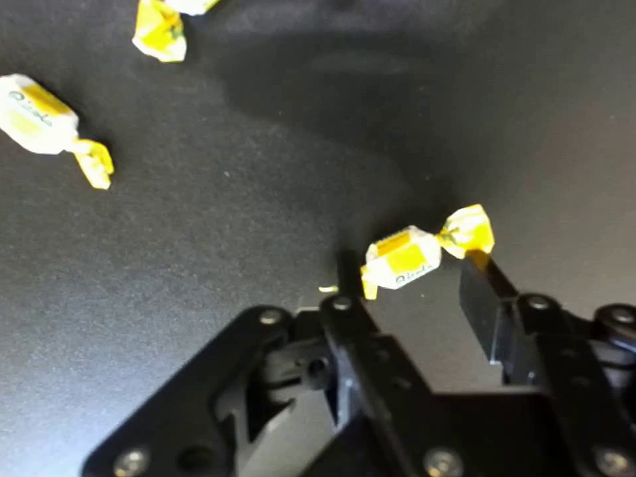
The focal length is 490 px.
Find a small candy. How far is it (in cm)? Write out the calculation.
Pixel: (401, 257)
Edges: (413, 225), (432, 270)
Size in the image = √((432 − 413)² + (270 − 225)²) = 49 px
Real size ≈ 1.7 cm
Distance = focal length × real size / size in the image = 490 × 1.7 / 49 = 17.0 cm
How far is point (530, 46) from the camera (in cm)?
15.1
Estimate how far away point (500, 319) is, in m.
0.135
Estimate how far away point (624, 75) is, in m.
0.155
